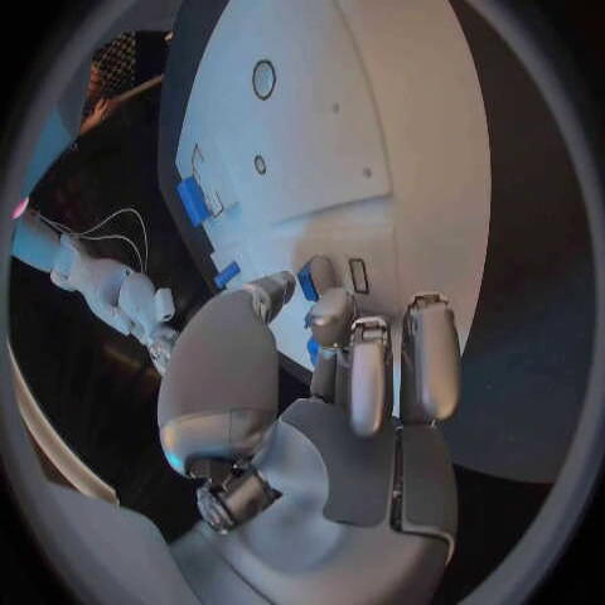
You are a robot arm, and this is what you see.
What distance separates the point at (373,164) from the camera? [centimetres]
6.8
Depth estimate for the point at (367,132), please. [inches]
2.4
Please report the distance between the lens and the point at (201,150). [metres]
0.126
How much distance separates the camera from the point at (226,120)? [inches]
4.1
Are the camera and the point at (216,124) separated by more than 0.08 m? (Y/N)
Y.
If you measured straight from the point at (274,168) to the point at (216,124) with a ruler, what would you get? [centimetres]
8.2
